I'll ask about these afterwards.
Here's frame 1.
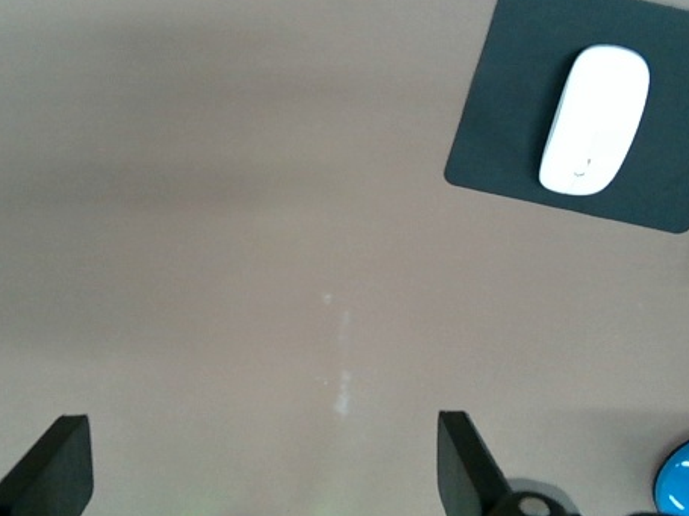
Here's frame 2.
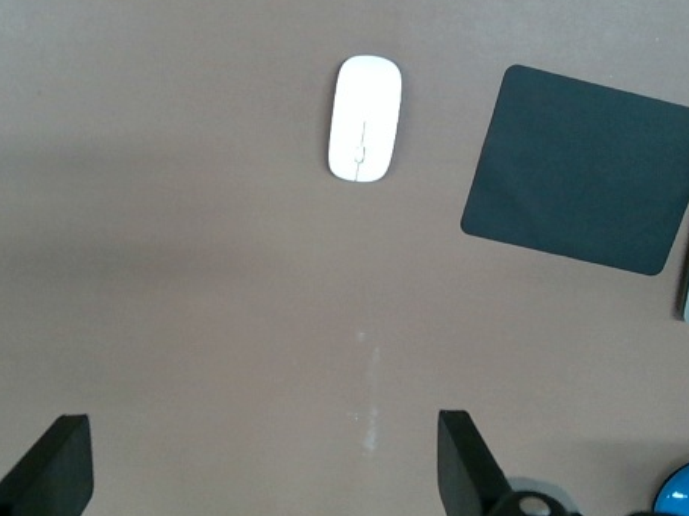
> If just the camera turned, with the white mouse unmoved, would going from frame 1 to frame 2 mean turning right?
yes
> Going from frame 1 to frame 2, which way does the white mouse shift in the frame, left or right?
left
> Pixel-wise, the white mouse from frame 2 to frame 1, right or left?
right
